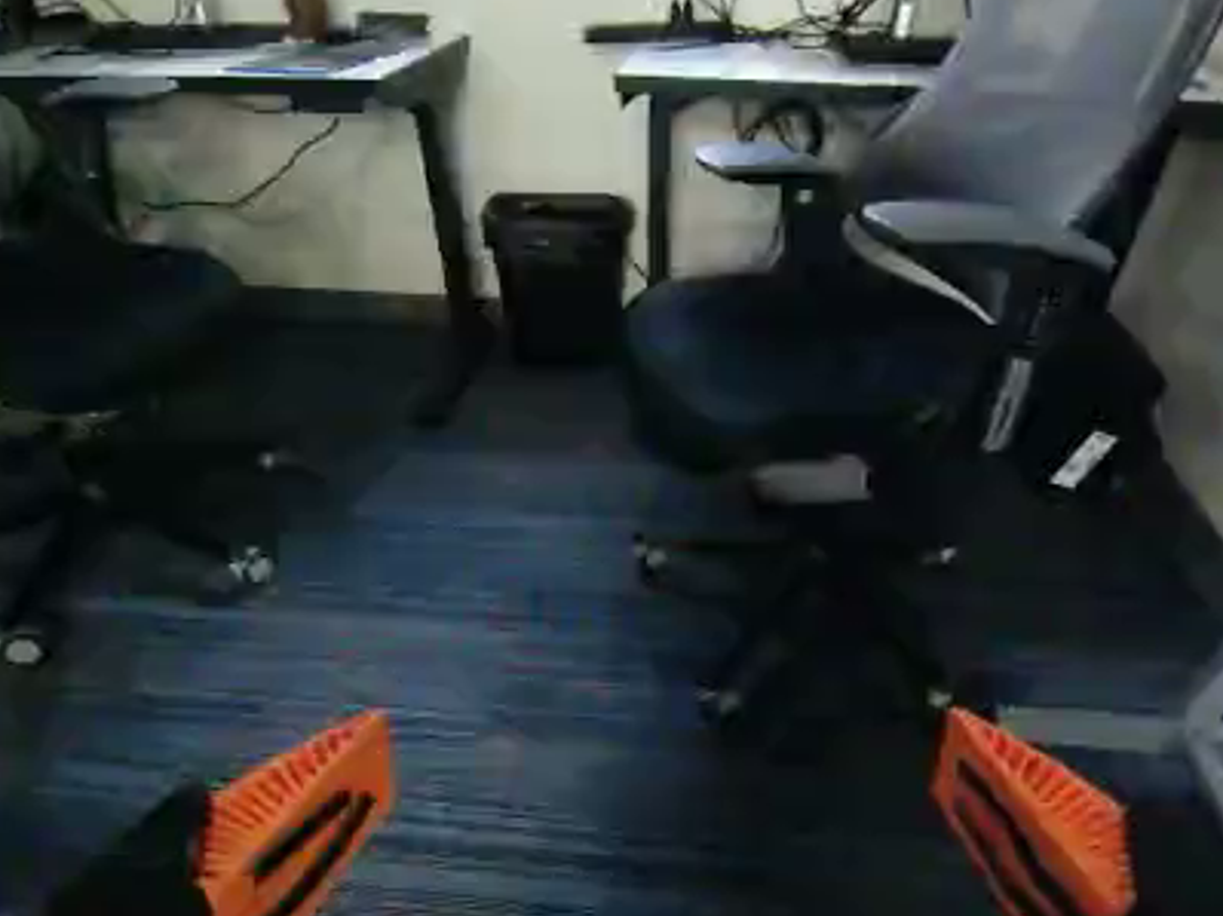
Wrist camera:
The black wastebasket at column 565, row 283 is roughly 0.32 m across.
